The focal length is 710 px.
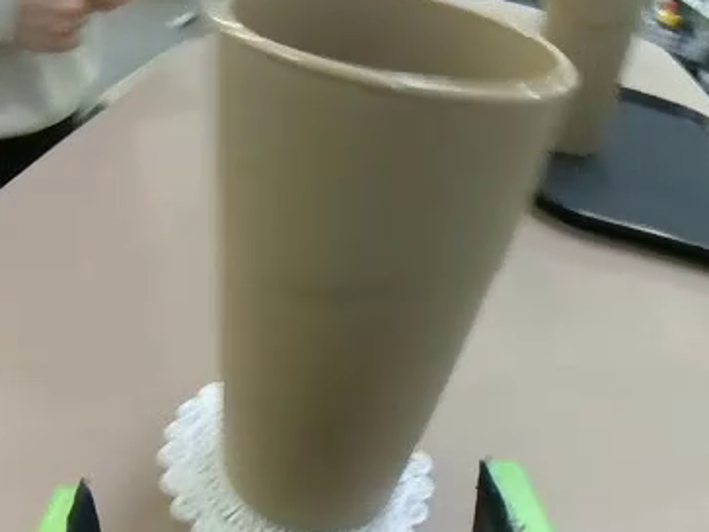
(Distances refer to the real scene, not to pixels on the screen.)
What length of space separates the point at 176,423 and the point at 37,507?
0.060m

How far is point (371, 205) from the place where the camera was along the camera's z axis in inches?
5.63

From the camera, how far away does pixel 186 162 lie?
0.414m

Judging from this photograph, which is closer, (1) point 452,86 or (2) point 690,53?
(1) point 452,86

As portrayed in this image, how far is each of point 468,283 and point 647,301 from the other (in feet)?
0.850

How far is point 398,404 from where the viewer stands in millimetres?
184

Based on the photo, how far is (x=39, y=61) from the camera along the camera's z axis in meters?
0.575

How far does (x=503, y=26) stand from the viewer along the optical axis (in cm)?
19.4

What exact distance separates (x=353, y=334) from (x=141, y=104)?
0.377m

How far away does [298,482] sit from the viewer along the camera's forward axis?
0.200m

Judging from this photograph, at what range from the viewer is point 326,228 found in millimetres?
148

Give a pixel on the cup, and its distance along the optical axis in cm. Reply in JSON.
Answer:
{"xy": [367, 277], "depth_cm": 15.4}

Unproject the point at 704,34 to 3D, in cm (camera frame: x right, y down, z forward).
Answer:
(135.1, -86.7, 238.4)

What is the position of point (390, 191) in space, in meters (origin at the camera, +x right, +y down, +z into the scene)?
(0.007, -0.015, 0.141)

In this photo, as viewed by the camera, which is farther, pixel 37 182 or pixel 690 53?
pixel 690 53

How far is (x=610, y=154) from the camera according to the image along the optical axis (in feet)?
1.846

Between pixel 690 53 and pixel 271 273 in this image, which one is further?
pixel 690 53

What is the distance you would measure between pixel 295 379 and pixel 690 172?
1.708 feet

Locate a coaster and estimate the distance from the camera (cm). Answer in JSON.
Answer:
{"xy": [195, 478], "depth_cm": 22.4}
